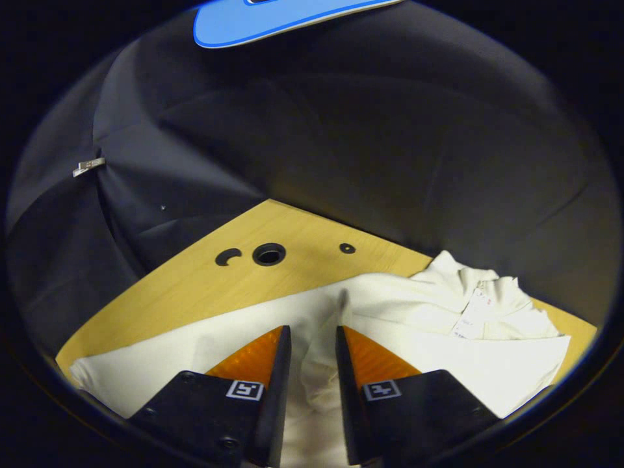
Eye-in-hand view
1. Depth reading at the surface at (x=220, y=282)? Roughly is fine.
roughly 280 mm
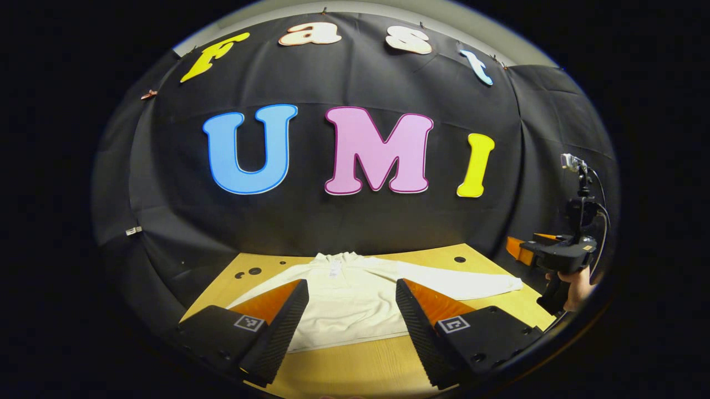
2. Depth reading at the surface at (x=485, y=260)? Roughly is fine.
roughly 567 mm
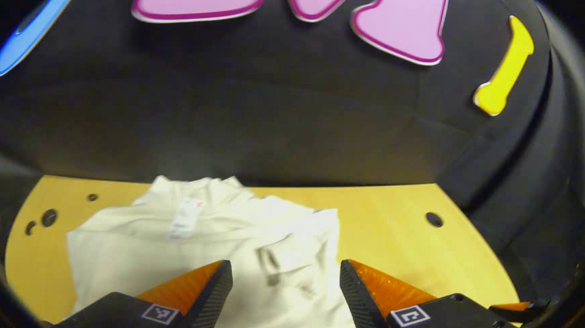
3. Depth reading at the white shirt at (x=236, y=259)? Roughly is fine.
roughly 278 mm
